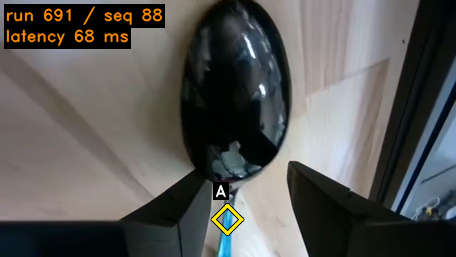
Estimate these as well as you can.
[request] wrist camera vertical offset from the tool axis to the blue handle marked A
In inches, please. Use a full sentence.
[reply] On the wrist cam picture, the blue handle marked A is away from where the fingers aim, vertically, by 1.5 in down.
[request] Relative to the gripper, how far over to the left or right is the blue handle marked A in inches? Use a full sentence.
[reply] I need to move sideways to line up with the blue handle marked A, and the move is 0.5 in left.
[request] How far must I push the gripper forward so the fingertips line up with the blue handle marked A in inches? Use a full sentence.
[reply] Along where the gripper points, the separation between its tips and the blue handle marked A is 0.5 in.
